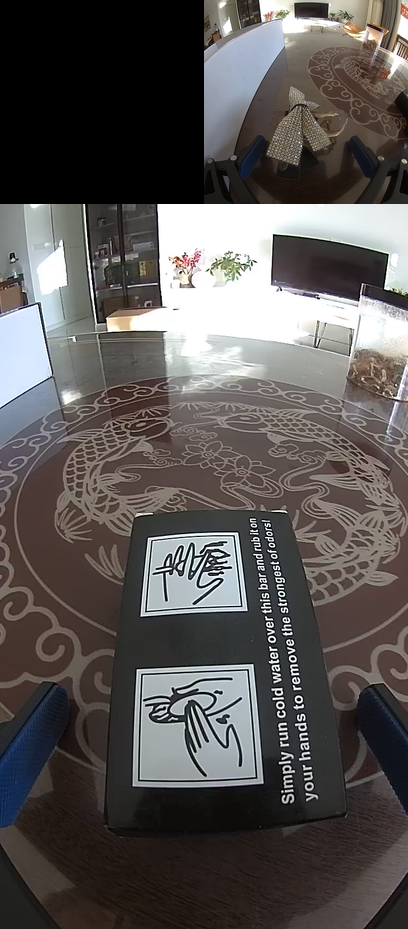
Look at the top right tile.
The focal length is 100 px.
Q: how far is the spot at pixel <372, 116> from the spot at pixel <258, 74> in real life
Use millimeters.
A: Around 214 mm.
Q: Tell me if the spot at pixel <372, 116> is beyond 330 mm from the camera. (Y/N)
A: N.
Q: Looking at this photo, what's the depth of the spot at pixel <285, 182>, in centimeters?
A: Around 8.4 cm.
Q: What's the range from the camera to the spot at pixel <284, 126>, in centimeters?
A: Around 6.8 cm.
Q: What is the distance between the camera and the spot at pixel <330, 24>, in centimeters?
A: Around 196.0 cm.
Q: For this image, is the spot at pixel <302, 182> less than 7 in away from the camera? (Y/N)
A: Y.
